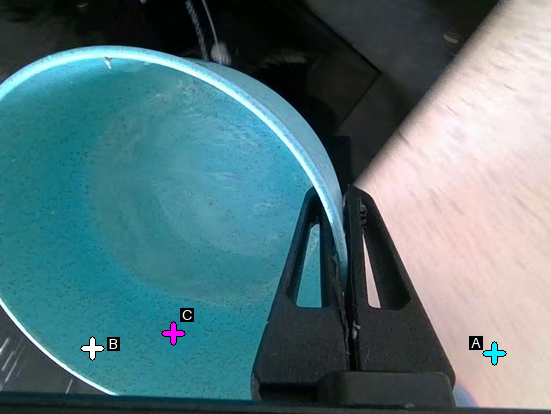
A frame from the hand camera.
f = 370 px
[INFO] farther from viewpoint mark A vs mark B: mark A
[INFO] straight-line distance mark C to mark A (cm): 19.2
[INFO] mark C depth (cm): 19.0
